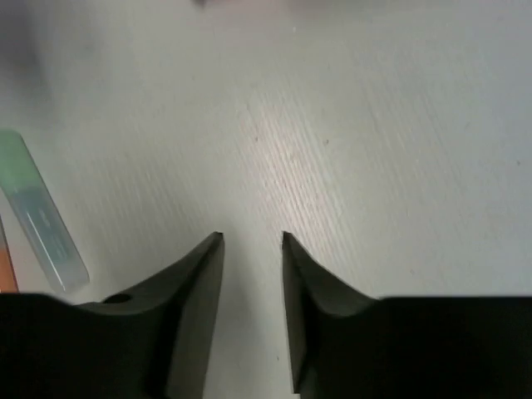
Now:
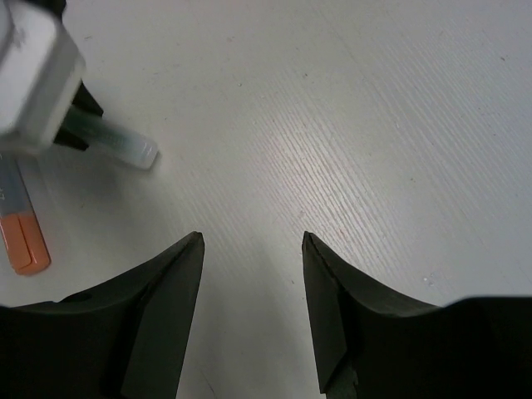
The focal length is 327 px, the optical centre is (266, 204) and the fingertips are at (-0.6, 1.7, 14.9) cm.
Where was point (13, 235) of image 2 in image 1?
out of view
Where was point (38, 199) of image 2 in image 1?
[10, 227]
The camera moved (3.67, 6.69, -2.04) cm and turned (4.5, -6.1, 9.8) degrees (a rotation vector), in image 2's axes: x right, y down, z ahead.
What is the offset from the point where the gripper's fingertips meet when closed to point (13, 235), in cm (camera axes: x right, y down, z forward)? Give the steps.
Same point in image 1: out of view, so can't triangulate
Depth ≈ 23.9 cm
Right of the camera ≈ -18.8 cm
Down from the camera ≈ 2.3 cm
Offset = (right, down, depth) − fingertips = (-18.8, 2.3, 23.9) − (-0.6, 1.7, 14.9) = (-18.2, 0.6, 9.0) cm
Between the fingers? no
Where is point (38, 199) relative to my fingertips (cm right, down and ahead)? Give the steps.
Same point in image 1: (10, 227)
Lens distortion: small
With the camera's turn undone = (10, 227) rotated by (-4.5, 6.1, -9.8) degrees = (68, 288)
Shift in y = 288 − 199 = 89 px
Pixels from centre = 288 − 204 = 84 px
Depth = (focal length × move down − pixels from centre × move ahead) ÷ shift = (327 × 6.69 − 84 × (-2.04)) ÷ 89 = (2187.63 − (-171.36)) ÷ 89 = 2358.99 ÷ 89 = 26.5 cm
Right of the camera ≈ -18.7 cm
Down from the camera ≈ -0.4 cm
Offset = (right, down, depth) − fingertips = (-18.7, -0.4, 26.5) − (-0.6, 1.7, 14.9) = (-18.1, -2.1, 11.6) cm
Between the fingers? no
